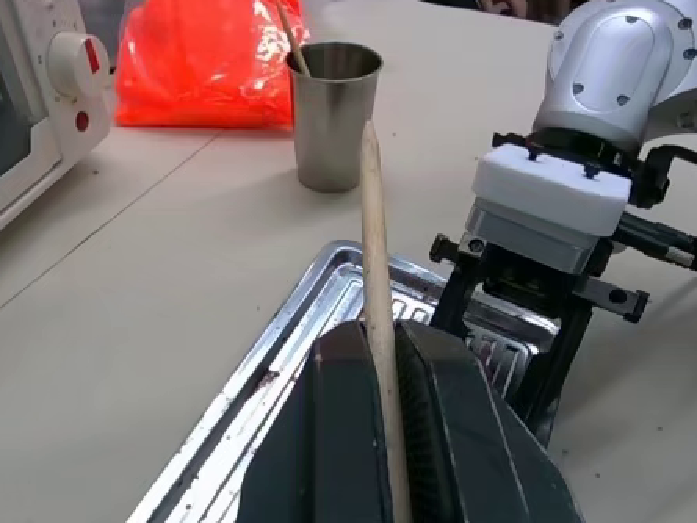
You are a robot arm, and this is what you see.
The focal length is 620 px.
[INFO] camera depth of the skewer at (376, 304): 3.8 in
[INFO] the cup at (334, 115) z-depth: 16.1 in
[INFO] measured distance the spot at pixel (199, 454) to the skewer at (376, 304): 7.9 in
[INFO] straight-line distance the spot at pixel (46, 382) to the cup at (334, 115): 9.3 in
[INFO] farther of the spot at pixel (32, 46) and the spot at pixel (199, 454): the spot at pixel (32, 46)
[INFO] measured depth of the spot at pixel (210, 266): 14.7 in
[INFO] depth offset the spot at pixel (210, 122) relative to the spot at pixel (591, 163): 10.3 in
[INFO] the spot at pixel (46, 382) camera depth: 11.8 in
